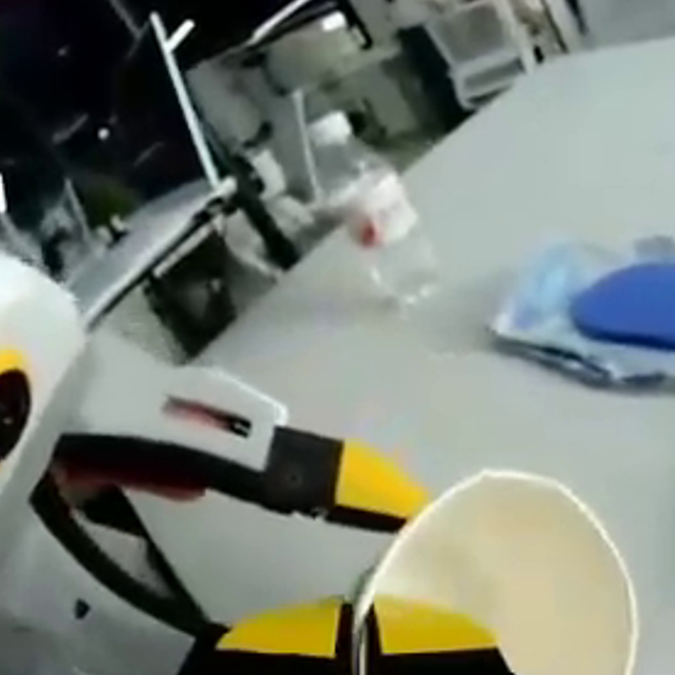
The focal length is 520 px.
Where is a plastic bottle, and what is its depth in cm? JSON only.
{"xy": [360, 184], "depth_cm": 39.0}
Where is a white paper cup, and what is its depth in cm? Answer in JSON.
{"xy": [507, 551], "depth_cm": 11.9}
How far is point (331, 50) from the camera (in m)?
4.02
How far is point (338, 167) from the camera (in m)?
0.39
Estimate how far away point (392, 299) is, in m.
0.48
